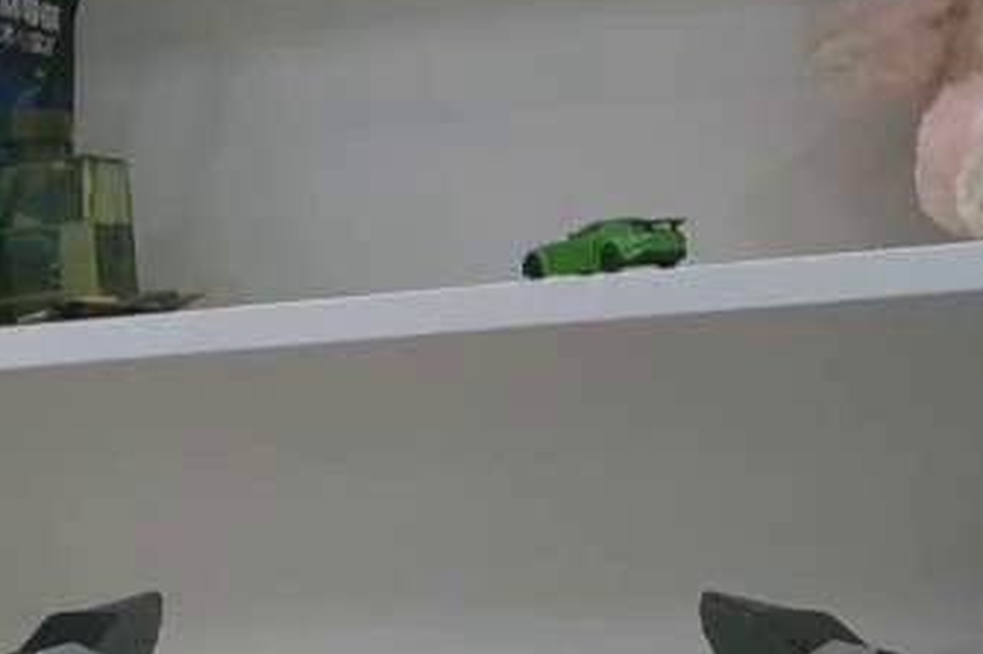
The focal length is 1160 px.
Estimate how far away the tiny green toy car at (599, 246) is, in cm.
53.1
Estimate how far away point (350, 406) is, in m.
0.721
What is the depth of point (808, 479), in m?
0.670
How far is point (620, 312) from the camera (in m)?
0.453
